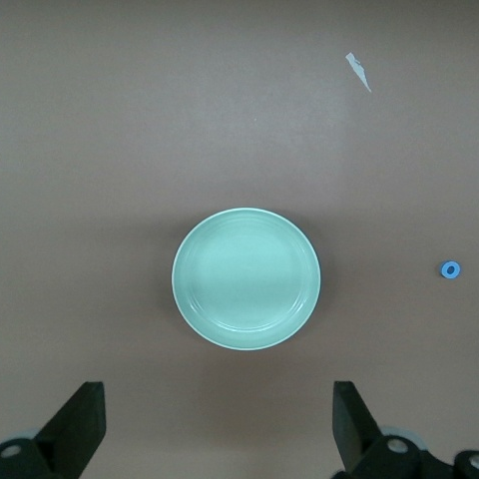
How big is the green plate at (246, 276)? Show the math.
Real span: about 19.7 cm
Edges: (172, 278), (319, 278)
Apparent span = 319 - 172 = 147 px
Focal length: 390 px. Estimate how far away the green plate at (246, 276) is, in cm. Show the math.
Depth = focal length * real span / apparent span = 390 * 19.7 / 147 = 52.3 cm
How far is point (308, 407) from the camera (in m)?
0.581
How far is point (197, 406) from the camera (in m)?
0.582
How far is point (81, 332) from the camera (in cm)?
56.0
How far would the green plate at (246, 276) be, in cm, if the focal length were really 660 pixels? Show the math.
Depth = focal length * real span / apparent span = 660 * 19.7 / 147 = 88.4 cm
